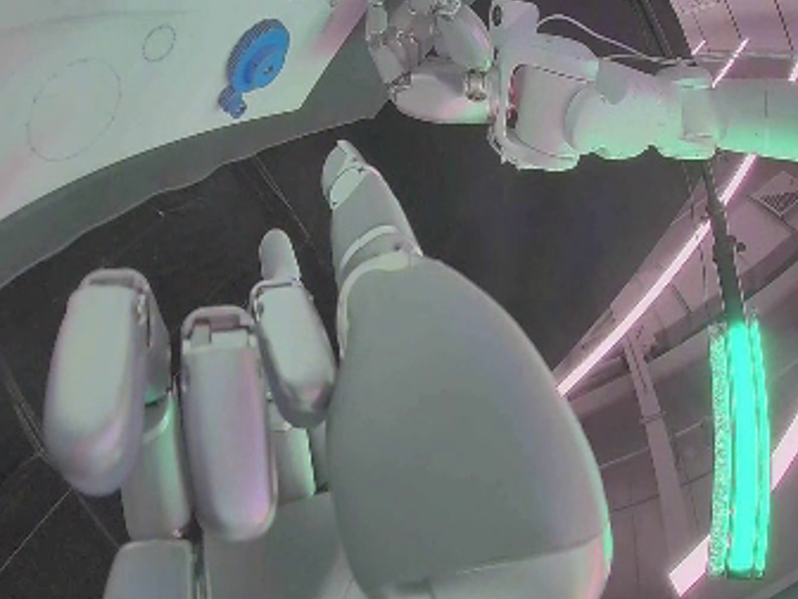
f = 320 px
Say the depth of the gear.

22.4 cm

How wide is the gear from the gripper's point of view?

5.9 cm

